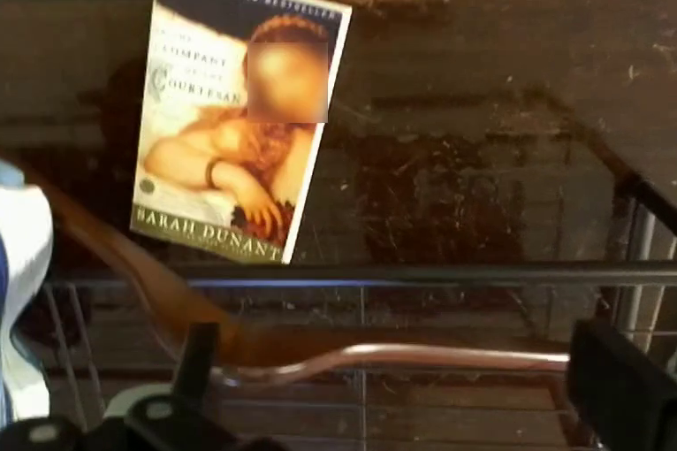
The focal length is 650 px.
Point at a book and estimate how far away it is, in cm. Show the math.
Location: (247, 37)
Edge pixels: (143, 97), (319, 139)
Size in the image = √((319 − 143)² + (139 − 97)²) = 181 px
Actual size ≈ 14.1 cm
Distance = focal length × actual size / size in the image = 650 × 14.1 / 181 = 50.6 cm
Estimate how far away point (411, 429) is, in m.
0.615
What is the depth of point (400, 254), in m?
0.569
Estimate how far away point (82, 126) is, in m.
0.538
